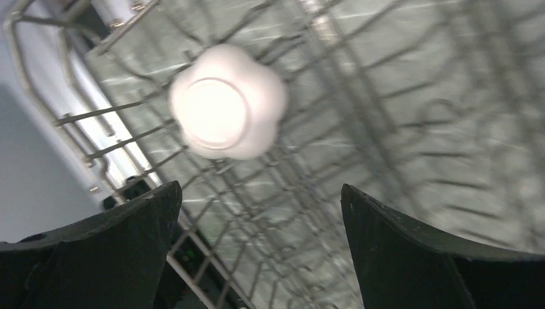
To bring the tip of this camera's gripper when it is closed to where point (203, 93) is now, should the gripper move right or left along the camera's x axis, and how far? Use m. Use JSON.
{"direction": "left", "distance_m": 0.043}

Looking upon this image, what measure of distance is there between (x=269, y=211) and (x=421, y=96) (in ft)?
0.570

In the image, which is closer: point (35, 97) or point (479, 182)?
point (479, 182)

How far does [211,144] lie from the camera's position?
0.698 feet

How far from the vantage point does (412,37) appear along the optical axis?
0.702 feet

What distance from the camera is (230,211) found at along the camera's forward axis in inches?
11.59

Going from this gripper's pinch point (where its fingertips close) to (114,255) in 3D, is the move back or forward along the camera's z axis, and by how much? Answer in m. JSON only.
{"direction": "back", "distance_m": 0.063}

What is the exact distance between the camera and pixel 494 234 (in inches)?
10.04

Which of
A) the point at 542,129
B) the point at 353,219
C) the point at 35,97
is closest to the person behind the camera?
the point at 353,219

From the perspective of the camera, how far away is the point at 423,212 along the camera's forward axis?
10.19 inches

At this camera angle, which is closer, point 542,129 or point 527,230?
point 542,129

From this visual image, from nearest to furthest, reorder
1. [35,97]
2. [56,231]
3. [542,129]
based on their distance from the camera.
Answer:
[56,231]
[542,129]
[35,97]

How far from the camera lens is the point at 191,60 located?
0.817 feet

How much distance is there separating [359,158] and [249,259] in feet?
0.548

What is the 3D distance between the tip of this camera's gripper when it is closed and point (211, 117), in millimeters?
81

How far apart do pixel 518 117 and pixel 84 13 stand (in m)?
0.386

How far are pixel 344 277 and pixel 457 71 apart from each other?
22.3 cm

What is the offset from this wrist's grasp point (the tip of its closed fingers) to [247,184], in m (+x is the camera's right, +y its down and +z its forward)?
(-0.018, 0.011, 0.130)

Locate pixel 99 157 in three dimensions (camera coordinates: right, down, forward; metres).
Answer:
(-0.185, 0.001, 0.296)

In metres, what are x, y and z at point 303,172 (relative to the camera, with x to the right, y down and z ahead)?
(0.030, 0.015, 0.265)

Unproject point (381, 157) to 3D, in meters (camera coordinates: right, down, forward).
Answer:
(0.099, 0.001, 0.249)

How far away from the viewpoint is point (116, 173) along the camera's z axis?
304mm

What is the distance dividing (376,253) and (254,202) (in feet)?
0.640

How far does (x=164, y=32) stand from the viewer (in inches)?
9.66

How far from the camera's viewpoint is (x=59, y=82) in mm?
276

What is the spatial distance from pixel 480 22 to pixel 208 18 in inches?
8.33

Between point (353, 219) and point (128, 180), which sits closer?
point (353, 219)
